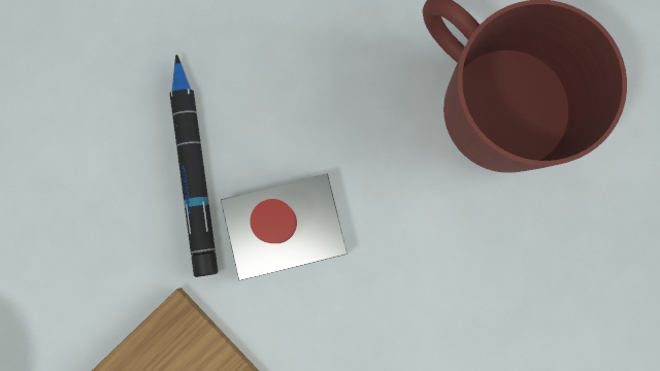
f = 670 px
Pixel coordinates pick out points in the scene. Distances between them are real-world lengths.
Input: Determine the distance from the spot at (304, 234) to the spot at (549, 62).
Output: 18 centimetres
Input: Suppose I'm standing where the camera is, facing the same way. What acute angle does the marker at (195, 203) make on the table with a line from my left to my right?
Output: 81 deg
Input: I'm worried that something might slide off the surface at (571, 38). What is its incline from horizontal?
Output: 87 deg
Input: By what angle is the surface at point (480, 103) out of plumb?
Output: 90 deg
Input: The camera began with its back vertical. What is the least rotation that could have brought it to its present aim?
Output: 84 deg
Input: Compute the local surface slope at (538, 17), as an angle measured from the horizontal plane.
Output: 87 deg
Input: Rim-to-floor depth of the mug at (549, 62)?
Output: 7 centimetres
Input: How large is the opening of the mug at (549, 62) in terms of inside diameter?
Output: 8 centimetres
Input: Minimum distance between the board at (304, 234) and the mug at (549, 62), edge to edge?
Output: 8 centimetres
